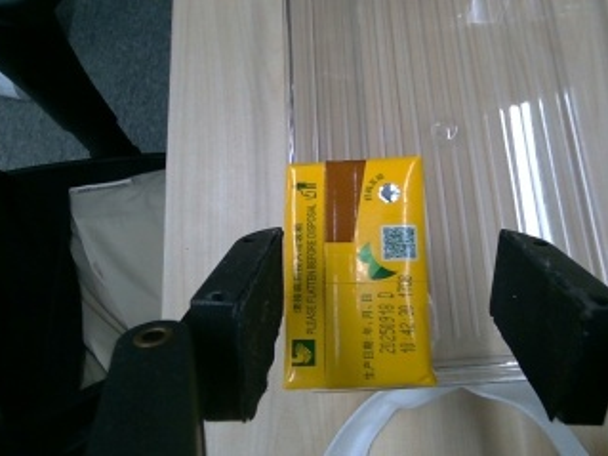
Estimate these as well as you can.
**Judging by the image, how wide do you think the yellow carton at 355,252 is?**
Just about 4 centimeters.

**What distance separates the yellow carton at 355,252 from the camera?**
11 centimeters or so.

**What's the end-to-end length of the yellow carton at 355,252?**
About 6 centimeters, I think.

